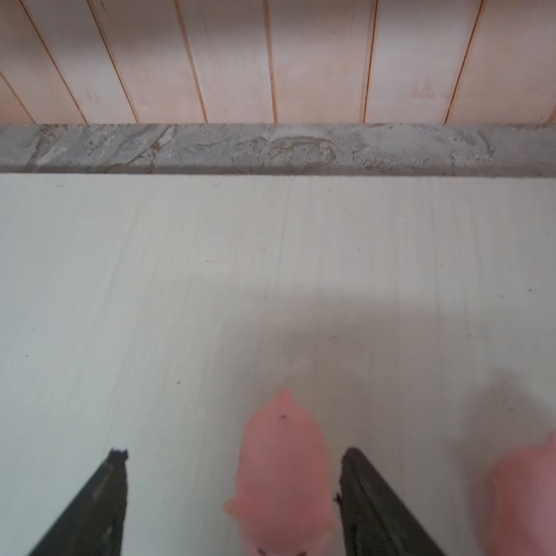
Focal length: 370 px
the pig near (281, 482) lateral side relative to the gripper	Right
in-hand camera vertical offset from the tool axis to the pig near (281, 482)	Down: 18 mm
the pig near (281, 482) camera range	111 mm
